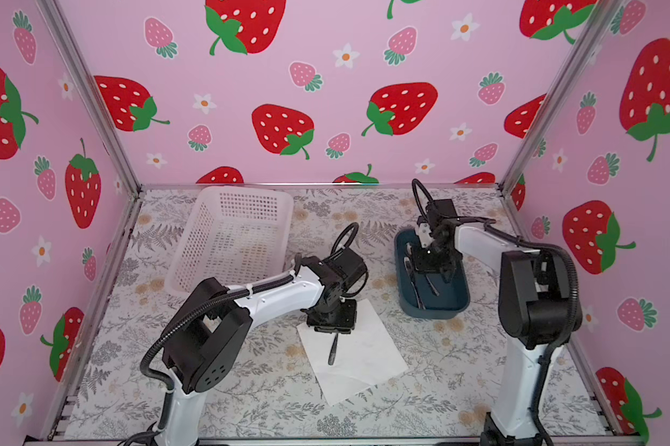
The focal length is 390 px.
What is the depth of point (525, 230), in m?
1.19
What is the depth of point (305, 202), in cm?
121.0
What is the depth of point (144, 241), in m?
1.11
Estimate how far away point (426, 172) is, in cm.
125.1
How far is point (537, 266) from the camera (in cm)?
60.3
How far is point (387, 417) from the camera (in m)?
0.82
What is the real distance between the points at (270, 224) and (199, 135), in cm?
33.5
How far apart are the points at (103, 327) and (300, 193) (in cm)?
65.8
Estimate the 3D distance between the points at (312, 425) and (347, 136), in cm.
76.4
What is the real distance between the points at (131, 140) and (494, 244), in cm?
98.9
